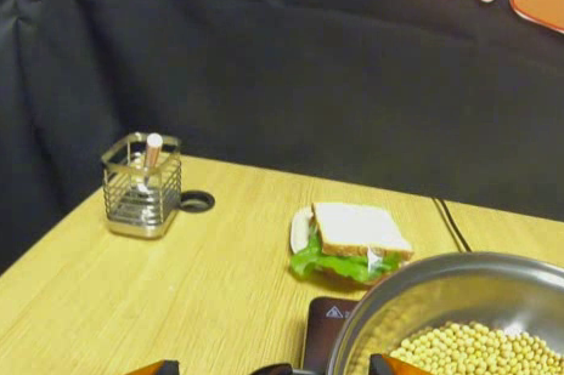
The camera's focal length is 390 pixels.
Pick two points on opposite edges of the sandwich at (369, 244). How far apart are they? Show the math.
True size ≈ 14.3 cm
Opposite edges: (289, 237), (414, 248)
Size in pixels = sqrt((414 - 289)^2 + (248 - 237)^2) = 125 px
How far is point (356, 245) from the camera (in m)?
0.386
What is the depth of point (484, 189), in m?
0.639
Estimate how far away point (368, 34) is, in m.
0.545
